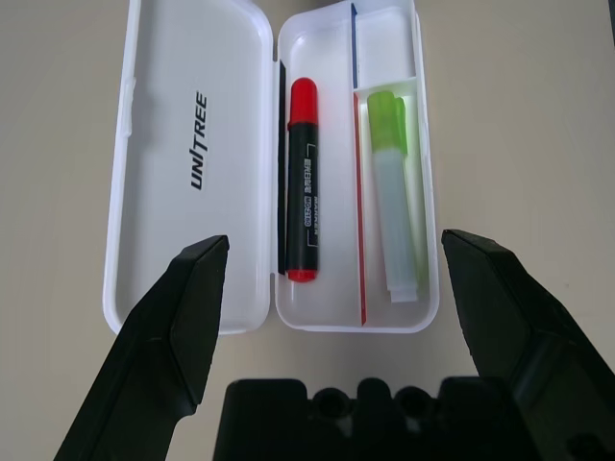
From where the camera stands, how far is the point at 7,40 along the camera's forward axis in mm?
355

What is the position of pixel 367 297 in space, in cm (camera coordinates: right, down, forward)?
(3.1, 3.4, 19.9)

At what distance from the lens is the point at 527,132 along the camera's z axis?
0.191 metres

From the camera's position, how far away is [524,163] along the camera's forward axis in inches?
7.40

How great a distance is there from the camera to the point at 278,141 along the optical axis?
8.85 inches

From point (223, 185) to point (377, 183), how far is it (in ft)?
0.265

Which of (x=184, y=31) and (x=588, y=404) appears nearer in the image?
(x=588, y=404)

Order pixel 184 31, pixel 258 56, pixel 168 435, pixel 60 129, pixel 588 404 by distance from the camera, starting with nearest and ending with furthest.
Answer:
1. pixel 588 404
2. pixel 168 435
3. pixel 184 31
4. pixel 258 56
5. pixel 60 129

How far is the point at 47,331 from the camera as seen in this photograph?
0.886ft

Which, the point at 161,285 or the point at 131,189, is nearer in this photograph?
the point at 161,285

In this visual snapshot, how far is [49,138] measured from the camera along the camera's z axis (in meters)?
0.309

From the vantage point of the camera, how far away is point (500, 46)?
0.203 meters

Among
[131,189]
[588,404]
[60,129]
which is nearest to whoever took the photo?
[588,404]

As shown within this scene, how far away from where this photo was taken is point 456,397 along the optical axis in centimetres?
6.1

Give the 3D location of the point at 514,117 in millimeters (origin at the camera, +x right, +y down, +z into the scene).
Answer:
(106, -59, 194)

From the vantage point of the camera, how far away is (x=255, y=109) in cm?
22.6

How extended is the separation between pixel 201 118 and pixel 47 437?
9.32 inches

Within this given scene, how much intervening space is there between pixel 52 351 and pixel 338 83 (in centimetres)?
26.7

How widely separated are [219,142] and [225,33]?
0.067 meters

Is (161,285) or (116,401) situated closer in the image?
(116,401)

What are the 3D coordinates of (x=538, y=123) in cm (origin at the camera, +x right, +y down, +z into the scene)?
(11.6, -5.5, 19.0)

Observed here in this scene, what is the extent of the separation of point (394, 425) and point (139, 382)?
50 mm

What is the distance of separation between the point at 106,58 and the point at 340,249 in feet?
0.841
